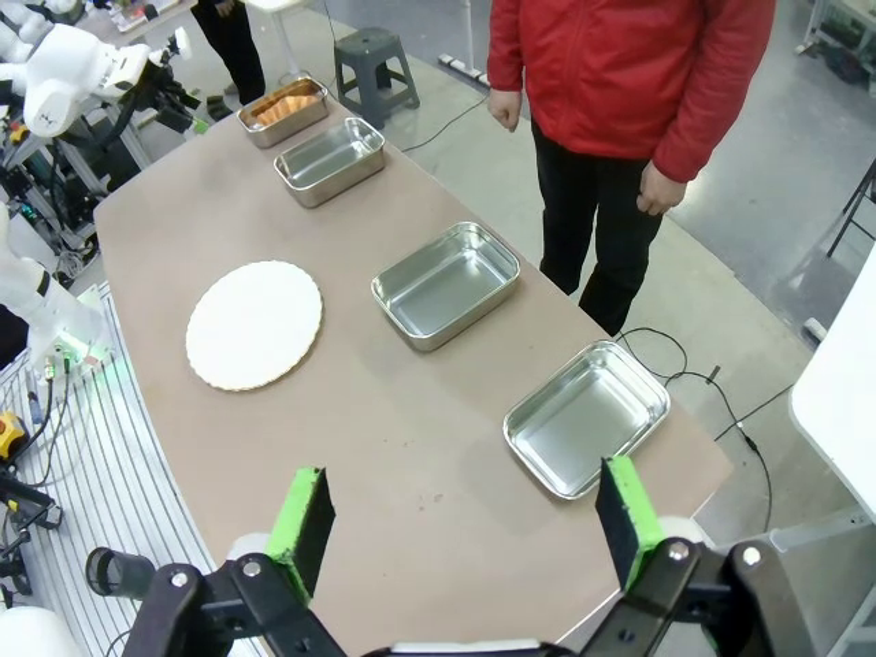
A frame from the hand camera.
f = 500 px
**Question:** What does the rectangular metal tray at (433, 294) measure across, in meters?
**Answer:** 0.19 m.

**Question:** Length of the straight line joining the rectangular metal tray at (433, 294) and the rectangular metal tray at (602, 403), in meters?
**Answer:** 0.28 m.

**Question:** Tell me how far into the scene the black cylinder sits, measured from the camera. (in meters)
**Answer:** 0.60 m.

